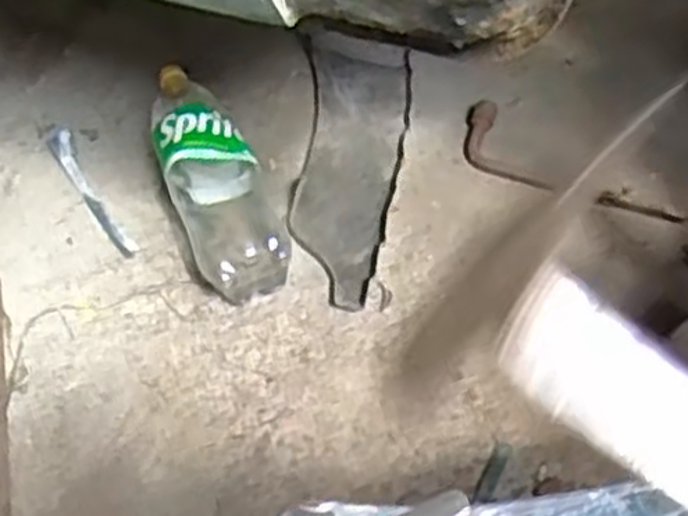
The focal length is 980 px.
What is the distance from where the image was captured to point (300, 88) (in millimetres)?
1241

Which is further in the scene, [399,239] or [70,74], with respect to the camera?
[70,74]

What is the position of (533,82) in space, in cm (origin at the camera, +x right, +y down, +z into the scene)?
(24.0, -22.2, 123.7)

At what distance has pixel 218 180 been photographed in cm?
107.2

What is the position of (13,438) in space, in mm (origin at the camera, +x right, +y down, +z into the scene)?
(-297, 162, 883)

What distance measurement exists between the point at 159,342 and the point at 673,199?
62.2cm

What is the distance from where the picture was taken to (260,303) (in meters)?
1.004

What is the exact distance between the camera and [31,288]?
100.9 cm

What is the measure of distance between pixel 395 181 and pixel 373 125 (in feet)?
0.326

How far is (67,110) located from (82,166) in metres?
0.099

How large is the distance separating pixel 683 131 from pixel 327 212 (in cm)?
44.5

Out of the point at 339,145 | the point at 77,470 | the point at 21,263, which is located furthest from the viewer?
the point at 339,145

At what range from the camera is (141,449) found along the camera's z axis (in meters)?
0.892

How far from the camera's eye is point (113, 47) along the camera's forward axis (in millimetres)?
1267

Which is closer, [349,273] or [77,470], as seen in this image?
[77,470]

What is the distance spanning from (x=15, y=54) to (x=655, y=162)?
81.1 centimetres

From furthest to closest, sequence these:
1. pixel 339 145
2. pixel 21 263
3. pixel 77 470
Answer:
pixel 339 145
pixel 21 263
pixel 77 470

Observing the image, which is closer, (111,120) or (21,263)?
(21,263)

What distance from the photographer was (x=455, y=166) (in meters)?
1.169

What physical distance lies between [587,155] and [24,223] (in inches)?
26.55

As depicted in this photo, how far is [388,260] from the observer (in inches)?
41.89

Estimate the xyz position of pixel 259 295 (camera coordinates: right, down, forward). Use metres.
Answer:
(-0.088, 0.039, 1.014)

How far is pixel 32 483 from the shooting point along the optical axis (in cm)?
85.6
